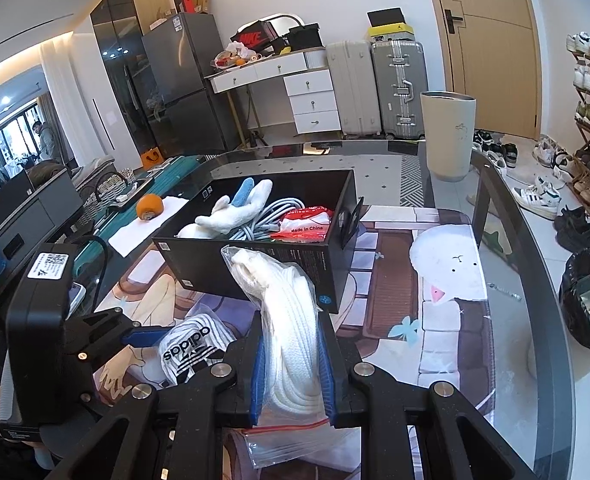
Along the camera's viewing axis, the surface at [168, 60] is 1.7 metres out.
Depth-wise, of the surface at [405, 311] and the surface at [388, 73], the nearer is the surface at [405, 311].
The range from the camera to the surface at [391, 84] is 1.4 metres.
